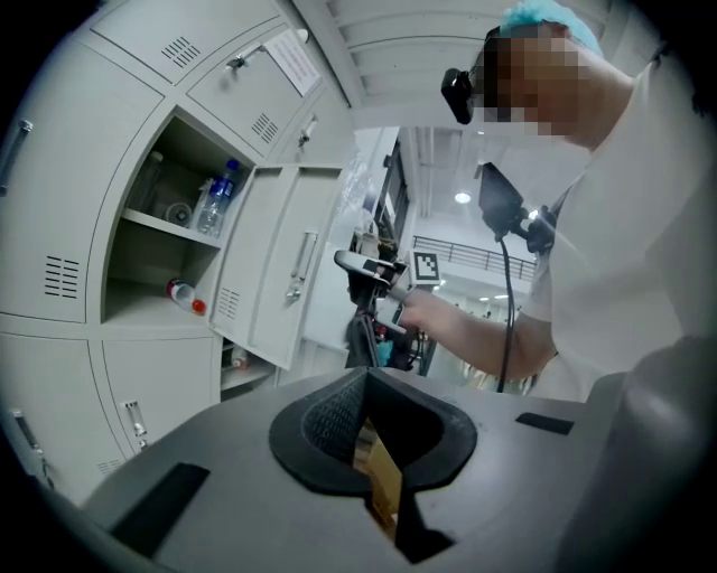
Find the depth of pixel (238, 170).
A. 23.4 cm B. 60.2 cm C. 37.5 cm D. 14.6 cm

C

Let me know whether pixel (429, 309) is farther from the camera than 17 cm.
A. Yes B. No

A

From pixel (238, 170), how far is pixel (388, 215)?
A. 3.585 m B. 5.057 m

A

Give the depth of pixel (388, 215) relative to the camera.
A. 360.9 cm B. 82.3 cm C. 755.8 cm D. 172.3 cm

A

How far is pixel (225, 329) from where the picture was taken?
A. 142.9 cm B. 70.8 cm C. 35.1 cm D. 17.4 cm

C

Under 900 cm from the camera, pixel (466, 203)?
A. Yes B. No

A

